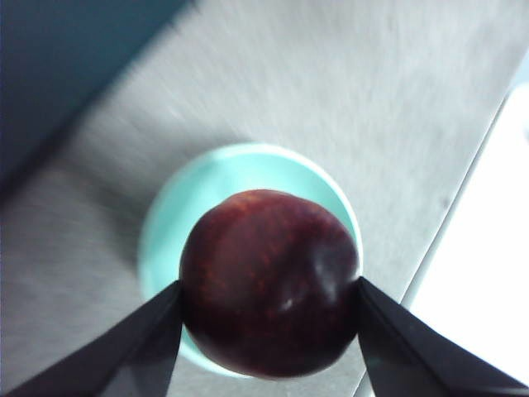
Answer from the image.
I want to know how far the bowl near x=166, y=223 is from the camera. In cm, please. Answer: 20.8 cm
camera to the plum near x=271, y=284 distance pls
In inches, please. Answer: 3.8 in
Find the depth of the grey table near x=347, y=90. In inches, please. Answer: 11.8 in
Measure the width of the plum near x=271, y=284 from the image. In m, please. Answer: 0.050 m
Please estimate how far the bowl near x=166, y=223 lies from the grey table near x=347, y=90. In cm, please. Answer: 18.1 cm
